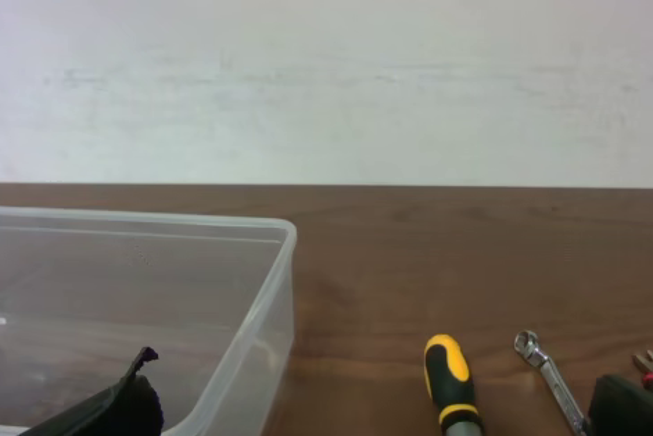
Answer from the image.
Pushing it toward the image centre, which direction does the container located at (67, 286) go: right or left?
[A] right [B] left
A
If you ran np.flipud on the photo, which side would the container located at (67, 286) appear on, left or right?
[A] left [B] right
A
